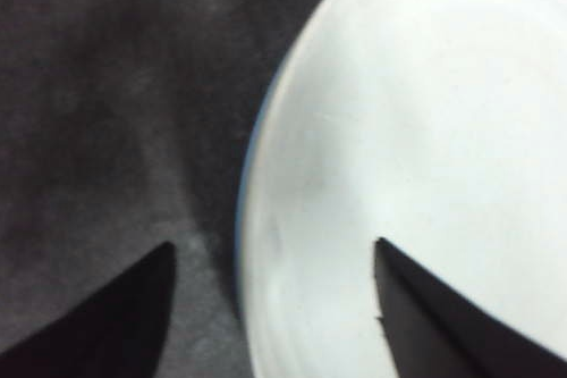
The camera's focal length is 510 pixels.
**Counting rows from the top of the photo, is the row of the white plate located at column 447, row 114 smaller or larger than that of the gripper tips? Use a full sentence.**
The row number is smaller for the white plate located at column 447, row 114.

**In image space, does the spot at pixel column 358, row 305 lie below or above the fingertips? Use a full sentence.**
The spot at pixel column 358, row 305 appears below the fingertips in the photo.

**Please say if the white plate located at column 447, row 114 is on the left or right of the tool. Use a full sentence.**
In the photo, the white plate is found to the right of the gripper.

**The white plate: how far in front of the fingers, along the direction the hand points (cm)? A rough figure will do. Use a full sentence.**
For the fingertips to be even with the white plate, the arm must advance 6 centimetres.

